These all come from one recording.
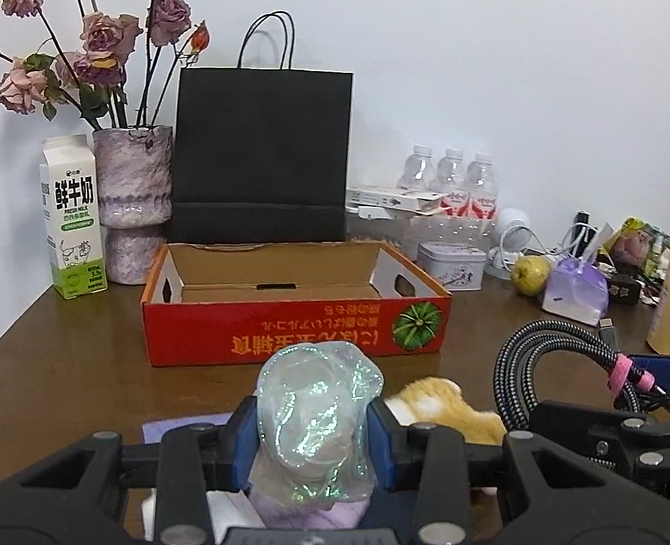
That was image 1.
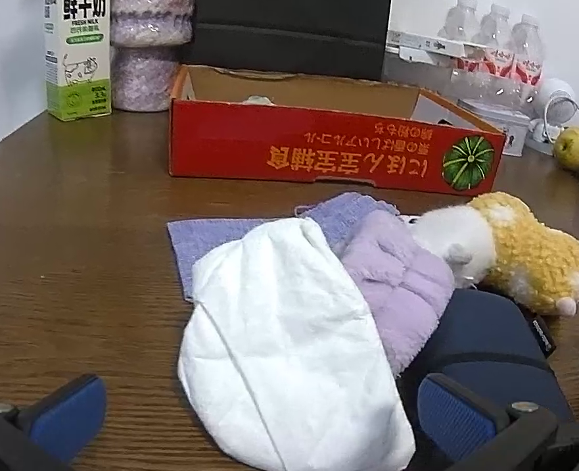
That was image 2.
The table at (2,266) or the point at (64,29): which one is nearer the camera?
The table at (2,266), by the look of it.
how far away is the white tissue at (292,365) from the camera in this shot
That's 180 millimeters.
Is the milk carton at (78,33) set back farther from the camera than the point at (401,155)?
yes
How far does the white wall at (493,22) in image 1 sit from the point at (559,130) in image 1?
Estimated: 254 millimeters.
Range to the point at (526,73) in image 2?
That's 703 millimeters.
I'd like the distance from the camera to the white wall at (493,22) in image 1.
About 699 millimeters.
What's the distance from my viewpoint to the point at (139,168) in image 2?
It's roughly 439 millimeters from the lens.
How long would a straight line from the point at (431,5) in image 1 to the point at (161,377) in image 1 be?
Just about 727 millimeters.
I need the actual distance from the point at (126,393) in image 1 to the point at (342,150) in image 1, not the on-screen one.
The distance is about 430 millimeters.
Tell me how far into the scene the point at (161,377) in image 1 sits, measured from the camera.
Estimated at 397 millimeters.
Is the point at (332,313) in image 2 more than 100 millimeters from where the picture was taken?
yes
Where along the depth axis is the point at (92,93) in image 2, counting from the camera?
The point at (92,93) in image 2 sits about 578 millimeters away.
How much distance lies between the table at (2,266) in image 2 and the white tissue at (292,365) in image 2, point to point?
It's about 204 millimeters.
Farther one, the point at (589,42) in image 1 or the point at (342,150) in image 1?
The point at (589,42) in image 1 is farther.
